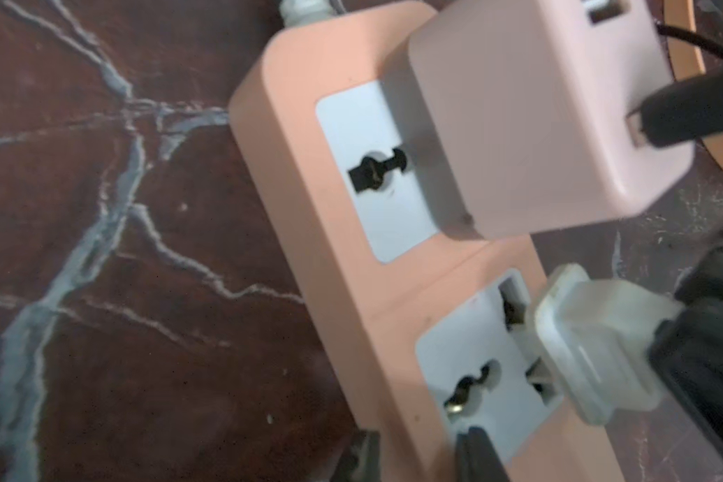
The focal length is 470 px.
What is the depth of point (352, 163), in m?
0.095
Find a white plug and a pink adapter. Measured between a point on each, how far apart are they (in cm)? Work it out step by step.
White plug: pixel (596, 344), depth ≈ 8.8 cm
Pink adapter: pixel (538, 91), depth ≈ 7.0 cm
Gap in the image plane ≈ 4.4 cm
Depth gap = 8.8 − 7.0 = 1.8 cm
Total distance = √(gap in the image plane² + depth gap²) = √(4.4² + 1.8²) = 4.8 cm
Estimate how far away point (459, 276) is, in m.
0.105
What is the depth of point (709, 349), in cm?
6.9
